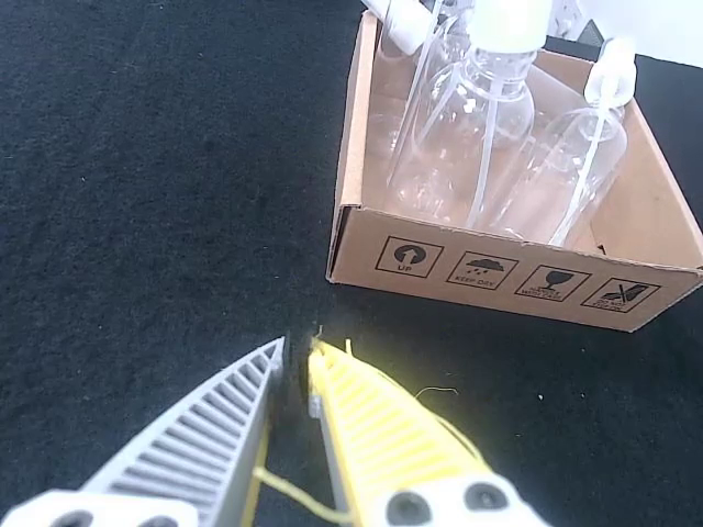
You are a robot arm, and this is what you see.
Of pixel (660, 393) and pixel (428, 507), the one farther from the camera is pixel (660, 393).
The picture puts pixel (593, 478) at a depth of 20cm.
Seen from the camera, pixel (692, 172) lies at a depth of 33cm.
Depth-wise, of pixel (168, 155) and pixel (349, 153), the nearer is pixel (349, 153).
Pixel (572, 90) sits 28cm from the camera.
